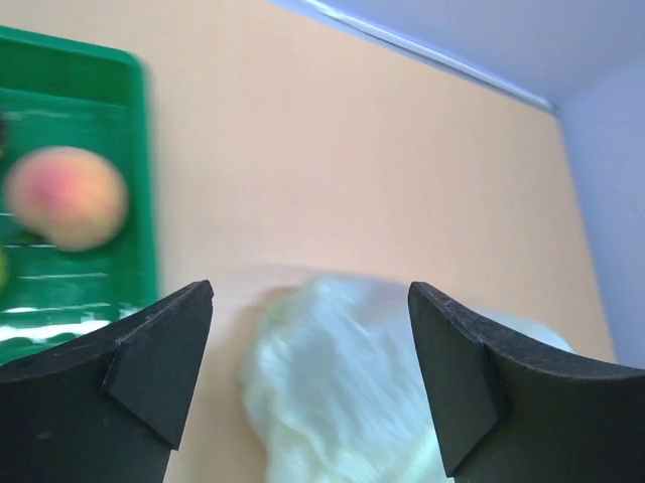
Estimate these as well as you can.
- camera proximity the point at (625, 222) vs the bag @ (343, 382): the bag @ (343, 382)
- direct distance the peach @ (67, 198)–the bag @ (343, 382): 23.5 centimeters
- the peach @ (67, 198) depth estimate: 27.2 centimeters
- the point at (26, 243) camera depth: 30.4 centimeters
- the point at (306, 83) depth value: 50.2 centimeters
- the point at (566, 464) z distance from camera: 6.0 centimeters
